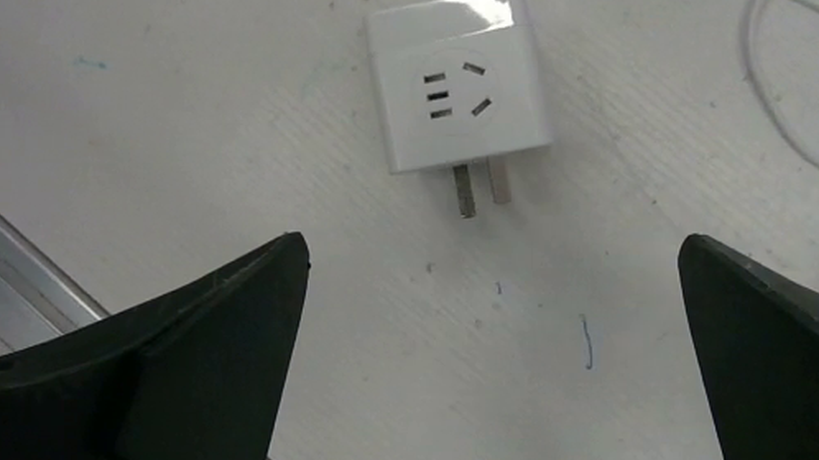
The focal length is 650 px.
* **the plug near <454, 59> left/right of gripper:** left
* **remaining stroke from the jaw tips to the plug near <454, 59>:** 8.8 cm
